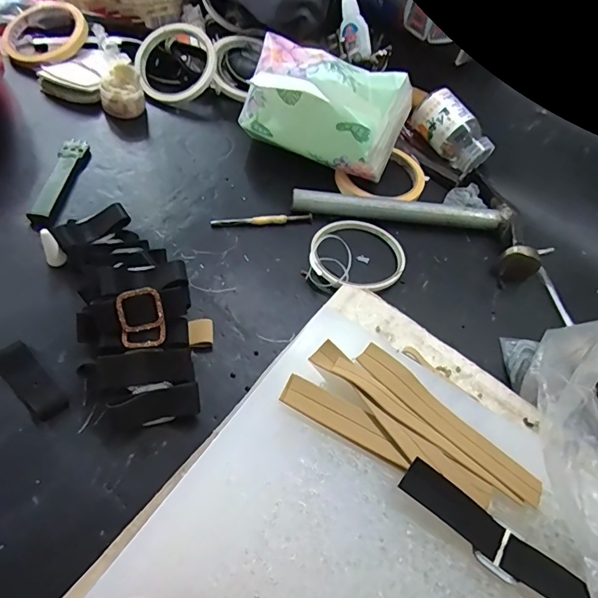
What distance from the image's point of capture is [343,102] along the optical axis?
0.387 meters

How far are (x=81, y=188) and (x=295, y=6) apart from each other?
295 millimetres

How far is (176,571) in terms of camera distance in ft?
0.717

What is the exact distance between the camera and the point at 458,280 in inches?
16.37

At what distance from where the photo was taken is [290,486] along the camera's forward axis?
0.248m

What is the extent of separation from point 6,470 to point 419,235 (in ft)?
1.248

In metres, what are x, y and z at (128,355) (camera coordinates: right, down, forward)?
(-0.113, 0.038, 0.295)

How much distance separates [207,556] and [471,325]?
278 millimetres

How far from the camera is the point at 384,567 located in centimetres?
23.3

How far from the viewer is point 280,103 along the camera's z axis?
40.9 centimetres

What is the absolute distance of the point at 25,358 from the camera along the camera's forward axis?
0.311 m

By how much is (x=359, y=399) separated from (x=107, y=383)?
163mm

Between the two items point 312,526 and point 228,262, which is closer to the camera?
point 312,526

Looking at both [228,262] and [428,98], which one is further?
[428,98]

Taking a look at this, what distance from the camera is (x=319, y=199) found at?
1.370 feet

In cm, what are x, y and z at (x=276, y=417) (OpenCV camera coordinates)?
(-1.3, 7.1, 26.8)

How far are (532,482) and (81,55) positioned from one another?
59.0 cm

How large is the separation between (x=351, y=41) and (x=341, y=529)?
0.451 metres

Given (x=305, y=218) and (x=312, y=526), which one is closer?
(x=312, y=526)

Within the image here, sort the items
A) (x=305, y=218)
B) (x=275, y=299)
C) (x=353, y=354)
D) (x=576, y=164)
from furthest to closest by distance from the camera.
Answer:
(x=576, y=164) > (x=305, y=218) > (x=275, y=299) > (x=353, y=354)

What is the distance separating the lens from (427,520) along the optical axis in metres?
0.248

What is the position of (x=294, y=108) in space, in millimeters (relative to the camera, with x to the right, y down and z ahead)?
(-4, -174, 405)

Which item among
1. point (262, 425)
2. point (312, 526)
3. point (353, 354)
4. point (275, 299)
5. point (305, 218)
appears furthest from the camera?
point (305, 218)
